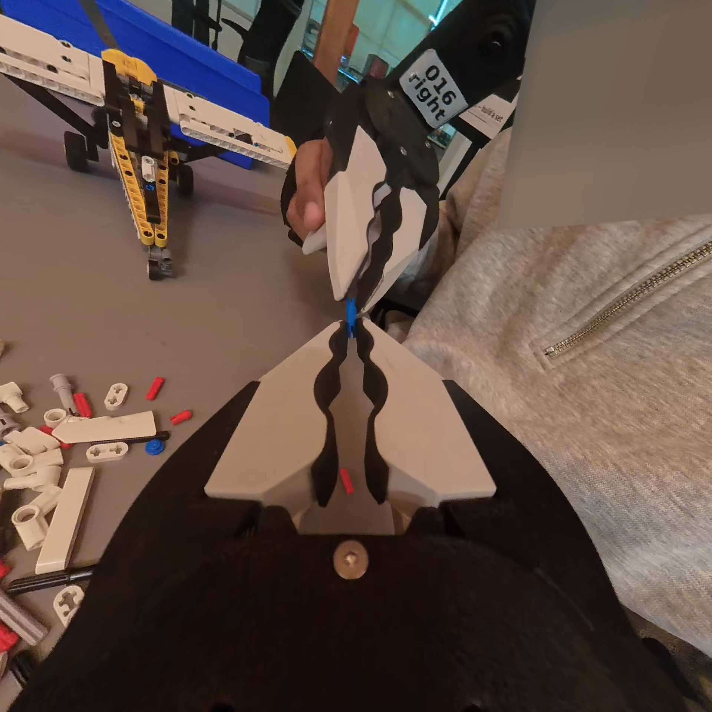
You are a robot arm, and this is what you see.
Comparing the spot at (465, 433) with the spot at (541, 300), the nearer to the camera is the spot at (465, 433).
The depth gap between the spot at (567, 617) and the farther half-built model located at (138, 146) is seven inches.
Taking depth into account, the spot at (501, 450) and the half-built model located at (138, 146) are twelve inches apart.
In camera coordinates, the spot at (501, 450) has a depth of three inches.
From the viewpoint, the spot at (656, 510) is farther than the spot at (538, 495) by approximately three inches.
